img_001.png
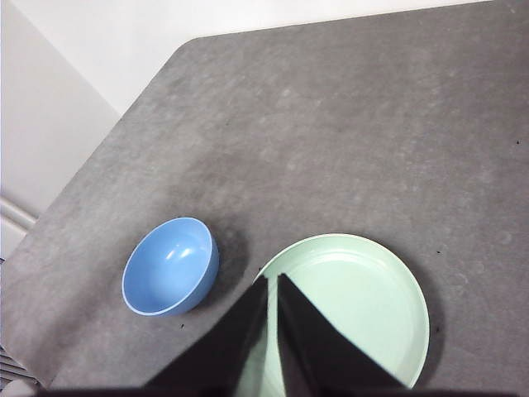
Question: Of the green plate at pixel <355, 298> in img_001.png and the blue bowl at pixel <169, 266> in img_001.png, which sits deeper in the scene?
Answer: The blue bowl.

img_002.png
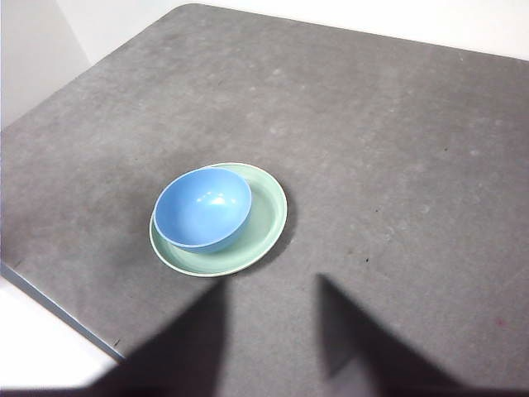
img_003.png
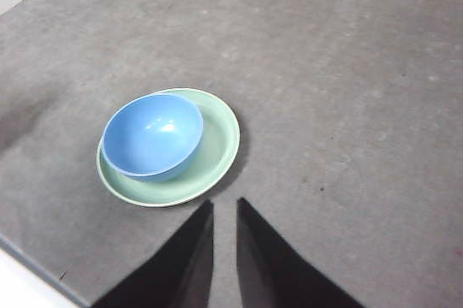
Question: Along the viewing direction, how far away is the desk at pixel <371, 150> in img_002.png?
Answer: 23.9 in.

